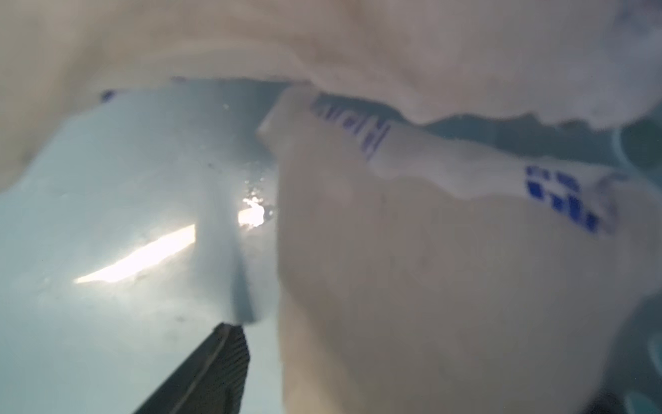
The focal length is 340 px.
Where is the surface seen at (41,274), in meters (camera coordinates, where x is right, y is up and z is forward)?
(-0.072, -0.015, 0.095)

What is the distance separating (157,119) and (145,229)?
0.093 feet

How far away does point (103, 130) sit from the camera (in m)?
0.078

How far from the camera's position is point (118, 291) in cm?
10.1

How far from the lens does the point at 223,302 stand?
108 mm

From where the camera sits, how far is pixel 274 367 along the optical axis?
124 millimetres

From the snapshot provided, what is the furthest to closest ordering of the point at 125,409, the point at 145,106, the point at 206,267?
the point at 125,409
the point at 206,267
the point at 145,106

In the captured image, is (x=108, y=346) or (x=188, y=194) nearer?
(x=188, y=194)

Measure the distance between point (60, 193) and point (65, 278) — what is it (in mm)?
24

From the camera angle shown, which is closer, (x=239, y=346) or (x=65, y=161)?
(x=65, y=161)

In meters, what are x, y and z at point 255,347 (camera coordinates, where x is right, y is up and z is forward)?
(-0.023, -0.040, 0.118)

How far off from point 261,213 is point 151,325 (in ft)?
0.156

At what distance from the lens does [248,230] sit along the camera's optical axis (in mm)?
95

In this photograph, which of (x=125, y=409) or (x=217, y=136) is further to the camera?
(x=125, y=409)

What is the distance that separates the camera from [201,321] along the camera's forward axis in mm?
110

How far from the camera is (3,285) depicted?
0.095m

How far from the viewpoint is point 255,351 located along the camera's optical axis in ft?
0.389

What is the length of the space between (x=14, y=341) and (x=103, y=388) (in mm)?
28

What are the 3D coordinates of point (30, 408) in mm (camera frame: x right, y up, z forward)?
(-88, -54, 119)

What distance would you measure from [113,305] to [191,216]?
34mm

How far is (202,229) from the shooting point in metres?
0.094

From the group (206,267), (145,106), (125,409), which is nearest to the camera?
(145,106)

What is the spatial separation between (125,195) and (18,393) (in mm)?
71
